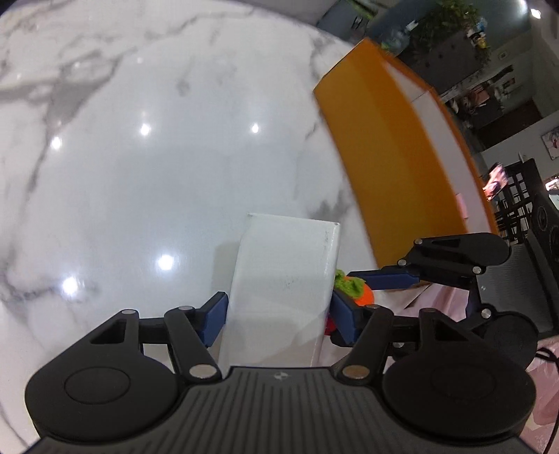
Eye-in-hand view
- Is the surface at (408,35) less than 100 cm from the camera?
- No.
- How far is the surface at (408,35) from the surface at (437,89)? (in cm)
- Somewhere around 124.1 cm.
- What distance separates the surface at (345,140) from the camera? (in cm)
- I'd estimate 29.9 cm.
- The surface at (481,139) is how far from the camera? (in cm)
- It's 362.8 cm away.
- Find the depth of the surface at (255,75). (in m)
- Roughly 0.289 m.
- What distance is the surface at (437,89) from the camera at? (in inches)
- Roughly 106.8 in from the viewpoint.
